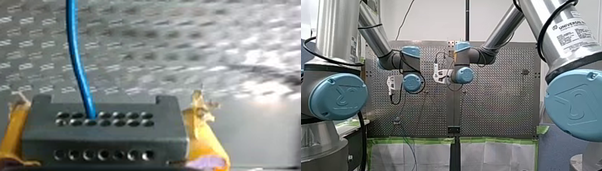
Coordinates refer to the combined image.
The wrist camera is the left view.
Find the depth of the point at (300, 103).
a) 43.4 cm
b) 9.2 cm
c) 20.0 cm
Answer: a
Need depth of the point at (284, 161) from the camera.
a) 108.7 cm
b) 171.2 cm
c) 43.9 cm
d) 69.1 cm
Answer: c
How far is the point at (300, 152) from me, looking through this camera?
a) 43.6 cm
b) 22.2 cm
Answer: a
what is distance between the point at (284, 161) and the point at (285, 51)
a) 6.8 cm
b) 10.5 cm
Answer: b
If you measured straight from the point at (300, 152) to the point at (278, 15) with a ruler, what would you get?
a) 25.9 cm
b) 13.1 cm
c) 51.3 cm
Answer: b
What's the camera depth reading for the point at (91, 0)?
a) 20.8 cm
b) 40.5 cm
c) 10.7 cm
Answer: b
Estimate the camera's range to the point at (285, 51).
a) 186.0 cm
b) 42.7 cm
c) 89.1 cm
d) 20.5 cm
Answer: b
